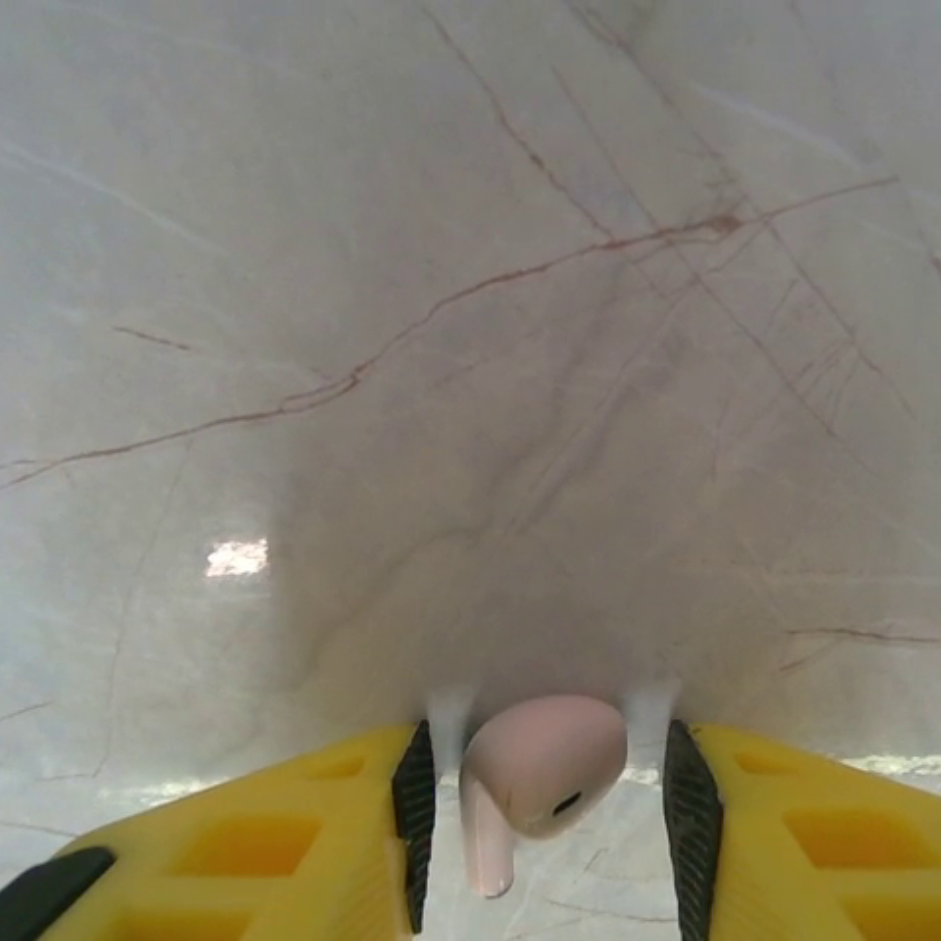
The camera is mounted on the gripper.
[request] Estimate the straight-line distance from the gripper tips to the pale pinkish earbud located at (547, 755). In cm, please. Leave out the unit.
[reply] 1
